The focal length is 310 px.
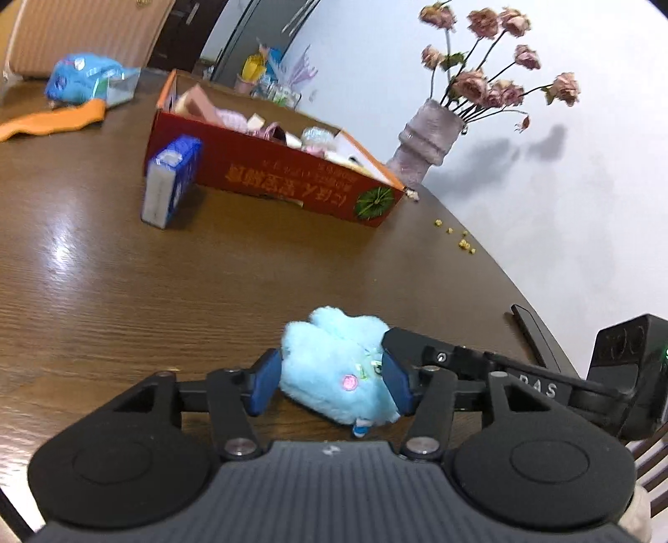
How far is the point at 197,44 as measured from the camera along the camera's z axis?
308.3cm

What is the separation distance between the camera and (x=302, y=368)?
0.156 meters

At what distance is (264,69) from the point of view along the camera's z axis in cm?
211.8

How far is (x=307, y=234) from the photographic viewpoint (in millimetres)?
325

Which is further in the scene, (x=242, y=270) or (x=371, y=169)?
(x=371, y=169)

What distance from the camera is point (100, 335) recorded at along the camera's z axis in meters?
0.133

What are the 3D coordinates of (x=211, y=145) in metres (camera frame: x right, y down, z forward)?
(-0.114, -0.125, 0.258)

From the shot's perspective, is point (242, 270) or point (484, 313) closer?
point (242, 270)

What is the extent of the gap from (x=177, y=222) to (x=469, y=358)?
0.766 feet

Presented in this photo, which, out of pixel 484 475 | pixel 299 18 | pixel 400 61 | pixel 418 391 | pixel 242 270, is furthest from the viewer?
pixel 299 18

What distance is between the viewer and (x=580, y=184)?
1.816 feet

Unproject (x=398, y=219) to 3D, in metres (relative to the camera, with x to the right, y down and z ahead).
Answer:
(0.114, -0.105, 0.530)

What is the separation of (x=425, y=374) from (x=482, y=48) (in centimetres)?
117.8

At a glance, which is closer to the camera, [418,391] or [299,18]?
[418,391]

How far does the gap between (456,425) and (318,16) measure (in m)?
2.934

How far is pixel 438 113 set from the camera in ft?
2.127

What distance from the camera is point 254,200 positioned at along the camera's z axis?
1.055 feet

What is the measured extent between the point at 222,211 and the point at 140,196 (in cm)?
8.1

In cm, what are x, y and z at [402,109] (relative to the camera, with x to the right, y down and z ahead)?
(28.1, -69.3, 111.8)

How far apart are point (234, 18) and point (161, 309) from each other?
15.482ft

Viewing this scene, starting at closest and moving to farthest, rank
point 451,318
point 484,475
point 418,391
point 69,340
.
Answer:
point 484,475 < point 418,391 < point 69,340 < point 451,318

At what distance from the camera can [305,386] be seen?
6.13 inches

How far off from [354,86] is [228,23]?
131.28 inches
